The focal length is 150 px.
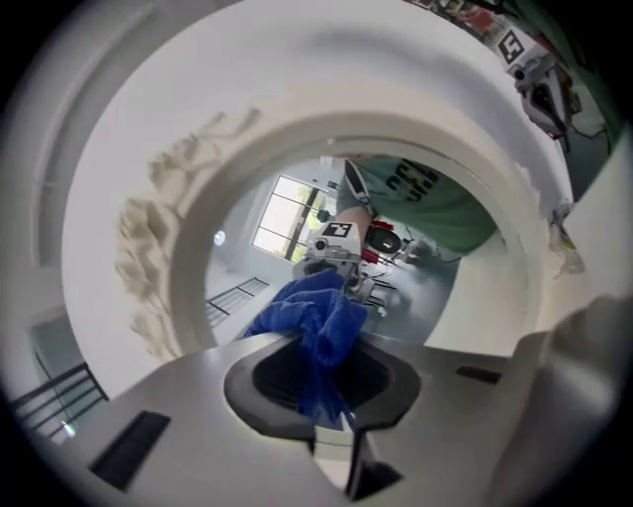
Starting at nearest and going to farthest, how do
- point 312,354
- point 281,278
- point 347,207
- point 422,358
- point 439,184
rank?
point 422,358 → point 312,354 → point 439,184 → point 347,207 → point 281,278

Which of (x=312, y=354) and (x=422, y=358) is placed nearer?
(x=422, y=358)

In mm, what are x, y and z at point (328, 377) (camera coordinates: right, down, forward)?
(9, 79, 79)

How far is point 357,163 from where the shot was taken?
0.463 metres

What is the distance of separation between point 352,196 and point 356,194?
0.71 inches

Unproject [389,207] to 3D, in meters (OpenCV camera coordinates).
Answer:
(0.280, -0.177, 0.519)

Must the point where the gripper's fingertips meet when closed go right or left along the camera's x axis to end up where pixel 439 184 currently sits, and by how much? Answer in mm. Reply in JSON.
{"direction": "right", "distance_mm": 390}

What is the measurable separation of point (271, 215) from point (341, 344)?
547.6 cm

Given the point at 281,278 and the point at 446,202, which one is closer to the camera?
the point at 446,202

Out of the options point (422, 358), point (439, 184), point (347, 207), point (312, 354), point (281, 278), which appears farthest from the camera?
point (281, 278)

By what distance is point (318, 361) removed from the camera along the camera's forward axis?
78 mm

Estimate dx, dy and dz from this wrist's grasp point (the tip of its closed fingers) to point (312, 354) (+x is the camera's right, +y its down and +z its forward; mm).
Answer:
(-10, 8, -30)

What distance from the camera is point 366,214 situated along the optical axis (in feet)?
1.800

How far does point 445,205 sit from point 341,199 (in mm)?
382

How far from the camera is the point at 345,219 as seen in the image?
0.552 meters

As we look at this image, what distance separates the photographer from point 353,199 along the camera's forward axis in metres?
0.547

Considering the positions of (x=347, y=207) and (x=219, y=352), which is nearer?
(x=219, y=352)

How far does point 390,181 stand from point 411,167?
8.6cm

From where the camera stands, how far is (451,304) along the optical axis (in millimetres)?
458

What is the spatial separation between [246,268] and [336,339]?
18.564 ft

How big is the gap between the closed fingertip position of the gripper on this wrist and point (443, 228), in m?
0.608

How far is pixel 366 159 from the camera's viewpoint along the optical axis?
0.441 meters

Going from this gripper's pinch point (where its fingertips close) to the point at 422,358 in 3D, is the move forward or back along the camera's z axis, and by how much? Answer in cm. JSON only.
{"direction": "back", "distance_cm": 5.7}

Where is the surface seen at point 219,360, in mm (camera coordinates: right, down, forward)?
(-44, 50, 53)

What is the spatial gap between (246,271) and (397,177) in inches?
217.69

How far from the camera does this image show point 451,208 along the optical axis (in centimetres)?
39.7

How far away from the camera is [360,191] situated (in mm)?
517
